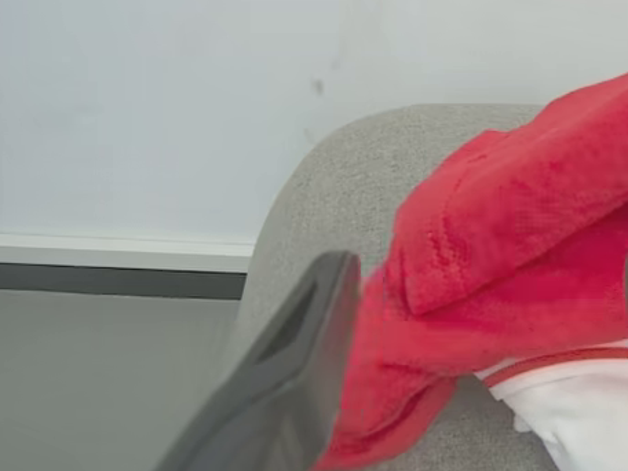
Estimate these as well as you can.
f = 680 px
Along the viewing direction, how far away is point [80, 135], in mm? Roughly 605 mm
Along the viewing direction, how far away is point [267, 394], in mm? Roughly 88 mm
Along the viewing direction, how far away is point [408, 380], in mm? Roughly 194 mm
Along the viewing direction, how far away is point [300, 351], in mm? Roughly 94 mm
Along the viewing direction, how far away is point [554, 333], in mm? Roughly 174 mm
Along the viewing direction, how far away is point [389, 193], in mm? Roughly 325 mm
